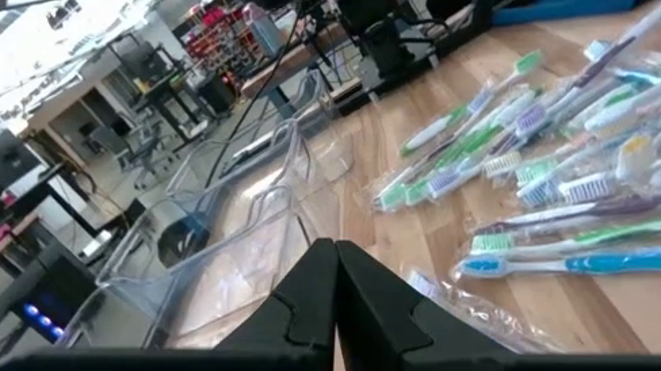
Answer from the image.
quick q: the spot at pixel (616, 283) farther from cam than the spot at pixel (230, 287)? Answer yes or no.
=> no
what depth is the spot at pixel (243, 54) at
=> 5529 millimeters
Which is closest to the camera between the spot at pixel (126, 140) and the spot at pixel (351, 302)?
=> the spot at pixel (351, 302)
Distance from camera to the spot at pixel (182, 0) minus distance to the spot at pixel (646, 255): what is it?
=> 5140 millimeters
